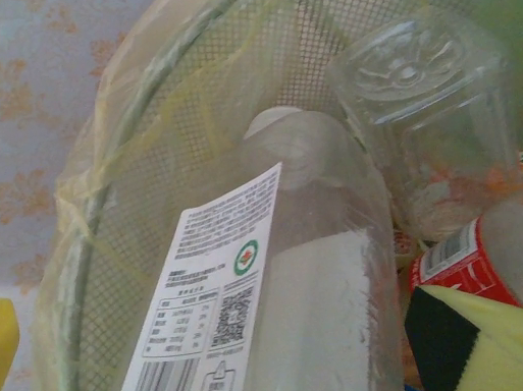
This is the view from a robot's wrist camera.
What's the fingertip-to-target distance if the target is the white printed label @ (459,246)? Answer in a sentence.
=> That's about 13.0 cm.
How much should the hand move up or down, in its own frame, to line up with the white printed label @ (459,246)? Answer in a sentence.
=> Move the gripper 3.5 cm down.
